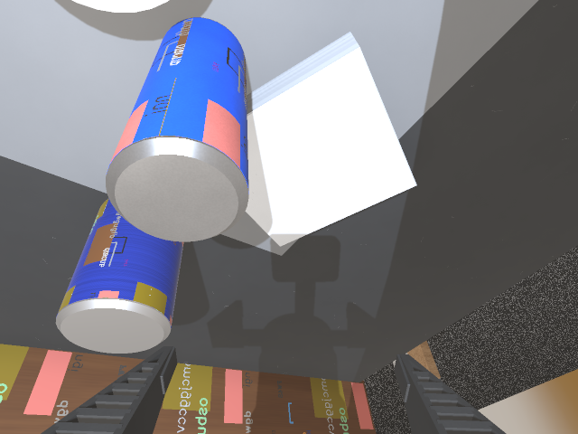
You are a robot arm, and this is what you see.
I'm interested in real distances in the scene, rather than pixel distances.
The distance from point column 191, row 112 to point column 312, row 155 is 13.5 cm.
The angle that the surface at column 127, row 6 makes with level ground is 0°.
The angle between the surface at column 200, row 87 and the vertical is 0°.
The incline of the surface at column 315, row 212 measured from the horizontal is 0°.
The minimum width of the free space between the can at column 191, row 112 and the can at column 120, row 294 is 9.6 cm.
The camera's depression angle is 44°.
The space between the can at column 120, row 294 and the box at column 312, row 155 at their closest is 5.8 cm.
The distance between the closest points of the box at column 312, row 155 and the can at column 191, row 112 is 0.7 cm.
